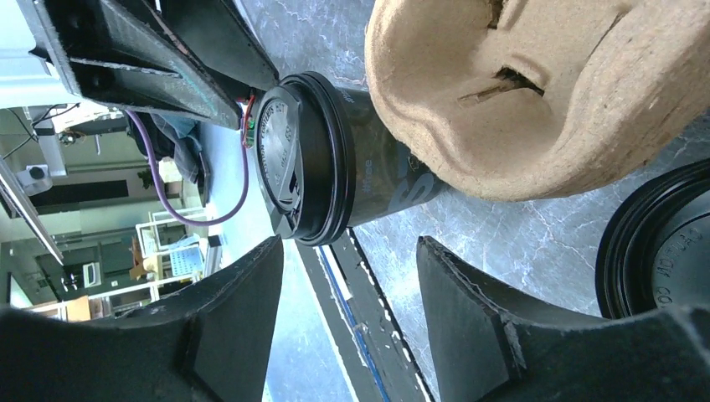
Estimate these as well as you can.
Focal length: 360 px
Q1. What's the approach distance from the fingertips to the carrier seen at column 519, row 92?
[A] 0.02 metres
[B] 0.01 metres
[C] 0.04 metres
A1. C

Q2. Is the cup seen at column 369, row 176 less than 0.02 metres from the gripper's fingertips?
[A] Yes
[B] No
A2. B

Q3. Is the carrier seen at column 519, row 92 leftward or rightward of the gripper?
[A] left
[B] right
A3. B

